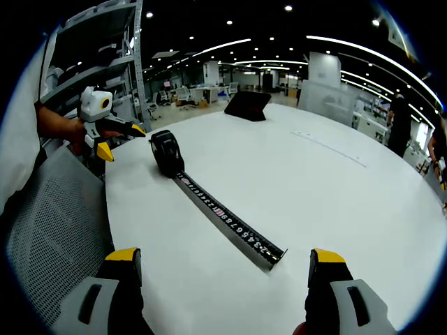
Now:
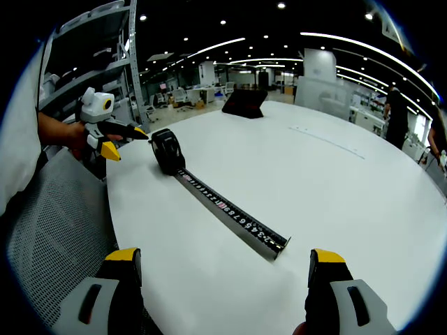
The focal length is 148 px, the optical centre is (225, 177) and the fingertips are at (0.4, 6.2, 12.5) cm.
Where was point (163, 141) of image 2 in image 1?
[162, 143]
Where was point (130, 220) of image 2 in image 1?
[127, 221]
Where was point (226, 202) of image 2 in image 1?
[224, 209]
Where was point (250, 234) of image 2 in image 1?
[246, 244]
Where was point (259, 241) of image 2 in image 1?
[255, 252]
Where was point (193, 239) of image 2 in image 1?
[188, 245]
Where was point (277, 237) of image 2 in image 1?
[273, 248]
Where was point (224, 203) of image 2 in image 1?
[222, 210]
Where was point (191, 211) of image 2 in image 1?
[187, 216]
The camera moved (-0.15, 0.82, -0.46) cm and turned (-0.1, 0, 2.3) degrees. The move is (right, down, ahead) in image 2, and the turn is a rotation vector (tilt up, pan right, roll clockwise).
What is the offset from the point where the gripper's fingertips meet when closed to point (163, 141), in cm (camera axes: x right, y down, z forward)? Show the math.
Same point in image 1: (162, 143)
Lens distortion: small
Without the rotation = (162, 143) rotated by (0.1, 0, -2.3) degrees = (161, 145)
Disparity in y = 145 - 141 = 4 px, too small to triangulate
Estimated depth ≈ 25.8 cm
Right of the camera ≈ -11.7 cm
Down from the camera ≈ -6.9 cm
From the fingertips = (right, down, depth) - fingertips = (-11.7, -6.9, 25.8) - (0.4, 6.2, 12.5) = (-12.1, -13.1, 13.3) cm
Between the fingers? no
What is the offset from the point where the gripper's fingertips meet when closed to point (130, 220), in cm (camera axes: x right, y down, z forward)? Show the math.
Same point in image 1: (127, 221)
Lens distortion: too large to triangulate
Estimated depth ≈ 19.7 cm
Right of the camera ≈ -15.3 cm
Down from the camera ≈ 6.9 cm
From the fingertips = (right, down, depth) - fingertips = (-15.3, 6.9, 19.7) - (0.4, 6.2, 12.5) = (-15.7, 0.7, 7.2) cm
Between the fingers? no
